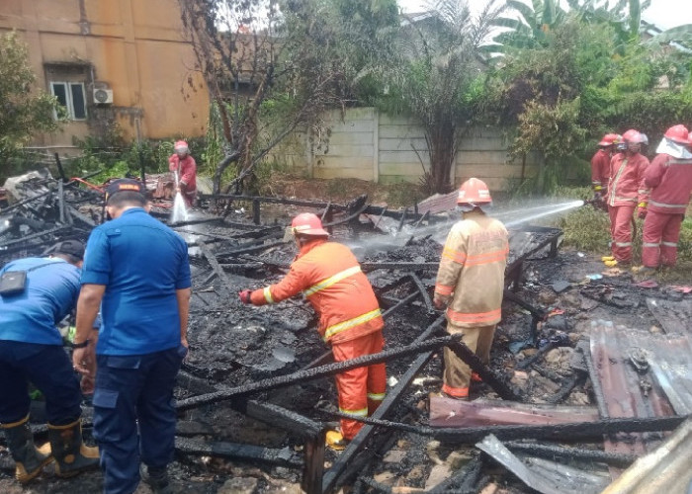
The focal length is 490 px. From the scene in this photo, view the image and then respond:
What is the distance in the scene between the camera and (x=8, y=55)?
11.2 m

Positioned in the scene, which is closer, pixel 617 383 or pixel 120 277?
pixel 120 277

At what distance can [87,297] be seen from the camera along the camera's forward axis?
8.25 feet

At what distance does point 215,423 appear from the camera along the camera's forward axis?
142 inches

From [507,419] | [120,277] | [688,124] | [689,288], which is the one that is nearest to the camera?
[120,277]

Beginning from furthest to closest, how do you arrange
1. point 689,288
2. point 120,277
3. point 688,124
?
point 688,124 > point 689,288 > point 120,277

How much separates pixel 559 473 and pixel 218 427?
2291 mm

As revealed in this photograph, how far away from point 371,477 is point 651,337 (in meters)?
2.58

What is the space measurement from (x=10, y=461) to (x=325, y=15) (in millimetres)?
10774

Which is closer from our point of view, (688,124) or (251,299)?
(251,299)

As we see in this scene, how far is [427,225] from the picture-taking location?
750 cm

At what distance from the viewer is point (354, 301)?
11.2 ft

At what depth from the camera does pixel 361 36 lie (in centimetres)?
1220

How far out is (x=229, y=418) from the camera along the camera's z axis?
3688mm

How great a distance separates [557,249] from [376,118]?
6710mm

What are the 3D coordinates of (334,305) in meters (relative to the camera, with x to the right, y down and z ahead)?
(-0.08, 0.41, 3.41)

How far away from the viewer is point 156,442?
276 cm

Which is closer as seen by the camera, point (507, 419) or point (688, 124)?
point (507, 419)

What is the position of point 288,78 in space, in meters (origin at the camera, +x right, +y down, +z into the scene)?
(-1.41, -4.11, 11.86)

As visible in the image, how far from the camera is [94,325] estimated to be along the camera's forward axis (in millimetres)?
2875

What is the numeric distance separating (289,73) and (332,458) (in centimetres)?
1017

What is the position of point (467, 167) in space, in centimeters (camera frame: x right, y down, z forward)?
(294, -193, 1181)

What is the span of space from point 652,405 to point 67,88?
16074 millimetres
